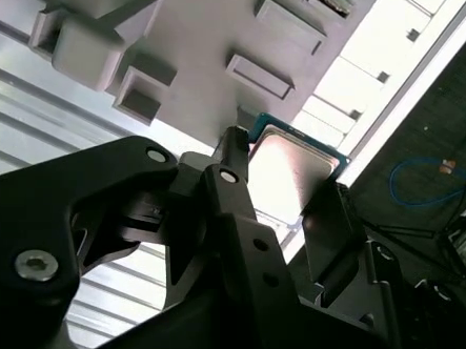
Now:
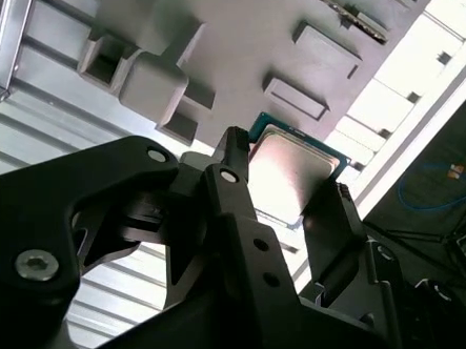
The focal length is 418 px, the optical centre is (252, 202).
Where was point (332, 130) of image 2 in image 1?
[299, 111]
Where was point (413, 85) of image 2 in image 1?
[383, 64]
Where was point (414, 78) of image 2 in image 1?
[383, 56]
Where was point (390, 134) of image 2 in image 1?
[360, 114]
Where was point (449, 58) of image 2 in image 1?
[418, 35]
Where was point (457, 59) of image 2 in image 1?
[425, 36]
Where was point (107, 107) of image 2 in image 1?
[68, 87]
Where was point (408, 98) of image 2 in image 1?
[378, 78]
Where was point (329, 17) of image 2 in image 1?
out of view
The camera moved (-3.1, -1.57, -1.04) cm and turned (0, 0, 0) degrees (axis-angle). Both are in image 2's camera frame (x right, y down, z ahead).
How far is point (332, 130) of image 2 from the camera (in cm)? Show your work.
Match in image 1: (299, 111)
Lens distortion: small
Without the rotation = (299, 111) rotated by (0, 0, 0) degrees = (299, 111)
Shift in x = 299 − 332 = -33 px
Pixels from centre = 299 − 252 = 47 px
Depth = (focal length × move right − pixels from centre × move ahead) ÷ shift = (418 × (-3.1) − 47 × (-1.04)) ÷ (-33) = (-1295.8 − (-48.88)) ÷ (-33) = -1246.92 ÷ (-33) = 37.8 cm
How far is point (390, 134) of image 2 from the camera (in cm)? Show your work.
Match in image 1: (360, 114)
Lens distortion: small
Without the rotation = (360, 114) rotated by (0, 0, 0) degrees = (360, 114)
Shift in x = 360 − 390 = -30 px
Pixels from centre = 360 − 252 = 108 px
Depth = (focal length × move right − pixels from centre × move ahead) ÷ shift = (418 × (-3.1) − 108 × (-1.04)) ÷ (-30) = (-1295.8 − (-112.32)) ÷ (-30) = -1183.48 ÷ (-30) = 39.4 cm
